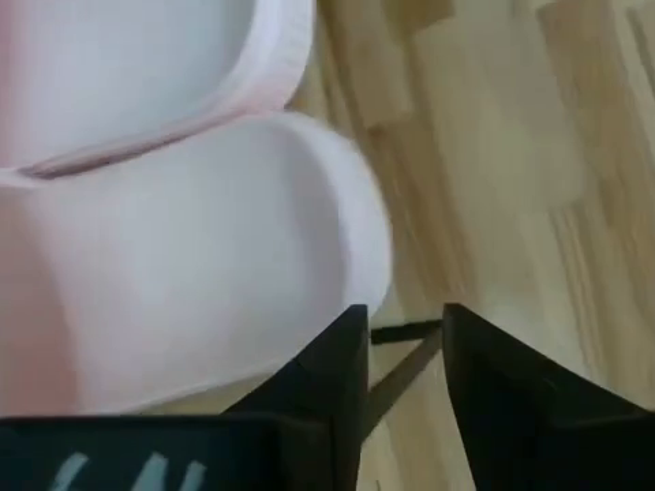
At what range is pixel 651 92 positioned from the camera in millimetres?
238

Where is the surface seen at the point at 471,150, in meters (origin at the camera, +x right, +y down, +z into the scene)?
(0.093, -0.061, 0.280)

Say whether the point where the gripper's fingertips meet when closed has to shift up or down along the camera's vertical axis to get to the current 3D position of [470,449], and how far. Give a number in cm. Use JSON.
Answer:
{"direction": "down", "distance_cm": 2.2}

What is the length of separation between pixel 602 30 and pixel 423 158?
0.129m

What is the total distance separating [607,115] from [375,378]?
22.2cm

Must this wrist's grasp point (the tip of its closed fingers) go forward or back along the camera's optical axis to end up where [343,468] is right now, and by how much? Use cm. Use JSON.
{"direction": "back", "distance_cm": 4.0}

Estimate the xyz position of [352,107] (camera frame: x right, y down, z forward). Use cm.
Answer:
(1.9, -9.9, 31.6)

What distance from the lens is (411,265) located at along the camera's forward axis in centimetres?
29.5

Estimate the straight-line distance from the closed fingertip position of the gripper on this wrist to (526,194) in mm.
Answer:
196

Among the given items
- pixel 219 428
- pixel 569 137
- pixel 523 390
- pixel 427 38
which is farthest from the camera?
pixel 427 38

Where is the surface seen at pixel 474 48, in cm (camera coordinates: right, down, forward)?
(9.6, -12.8, 28.0)

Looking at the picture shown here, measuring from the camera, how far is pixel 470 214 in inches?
11.01

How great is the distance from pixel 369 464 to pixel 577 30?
1.029ft

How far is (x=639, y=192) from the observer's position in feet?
0.788

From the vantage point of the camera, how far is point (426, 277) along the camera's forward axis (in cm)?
29.1

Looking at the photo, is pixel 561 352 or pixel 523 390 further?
pixel 561 352

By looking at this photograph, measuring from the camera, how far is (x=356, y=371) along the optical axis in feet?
0.248

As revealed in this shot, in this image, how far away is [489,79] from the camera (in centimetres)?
27.6

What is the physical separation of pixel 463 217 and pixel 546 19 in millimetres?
132

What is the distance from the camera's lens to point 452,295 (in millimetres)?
284

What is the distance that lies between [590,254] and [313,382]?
243mm

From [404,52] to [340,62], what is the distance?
4.8 cm

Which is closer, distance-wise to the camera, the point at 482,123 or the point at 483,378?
the point at 483,378

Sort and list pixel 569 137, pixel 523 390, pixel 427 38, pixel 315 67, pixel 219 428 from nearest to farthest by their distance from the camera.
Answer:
pixel 219 428
pixel 523 390
pixel 569 137
pixel 427 38
pixel 315 67

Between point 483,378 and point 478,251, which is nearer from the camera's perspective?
point 483,378

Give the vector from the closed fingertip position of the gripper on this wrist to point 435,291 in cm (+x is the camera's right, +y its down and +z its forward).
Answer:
(5.2, 1.2, 18.1)

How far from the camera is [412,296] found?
0.295 m
